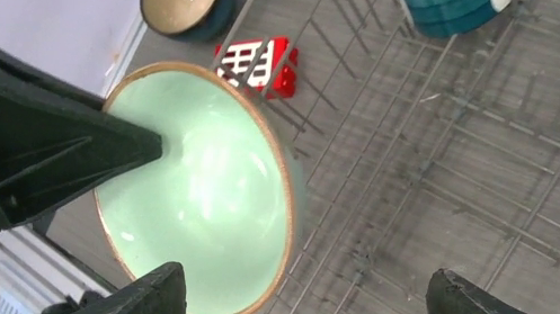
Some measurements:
Q1. How far across, left or right, is the mint green bowl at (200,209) from the jaws?
Options: 0.058 m right | 0.058 m left
A1. 0.058 m left

Q2. So how far away from us is the mint green bowl in this picture?
Options: 0.262 m | 0.126 m
A2. 0.262 m

